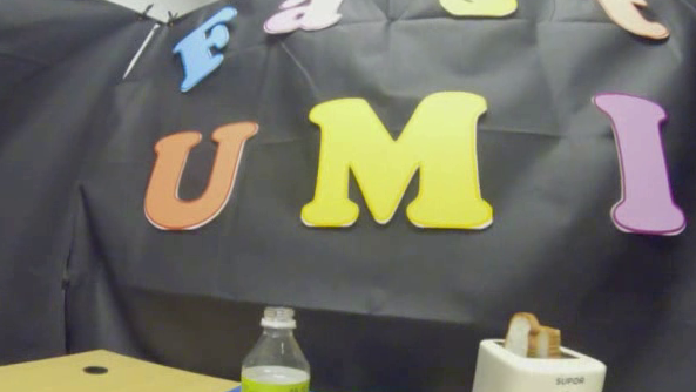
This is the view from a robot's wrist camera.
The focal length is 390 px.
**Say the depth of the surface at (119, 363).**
69.1 centimetres

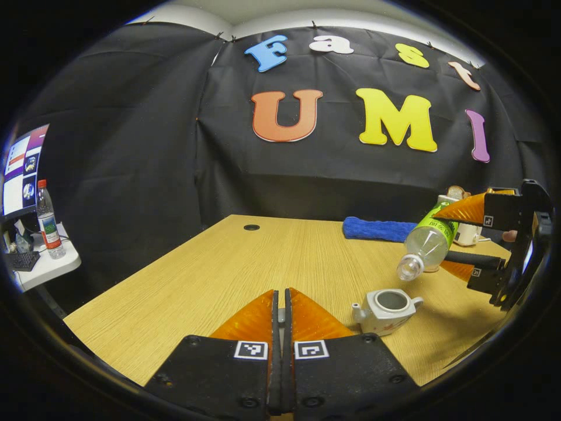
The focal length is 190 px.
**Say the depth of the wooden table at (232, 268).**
34.3 centimetres

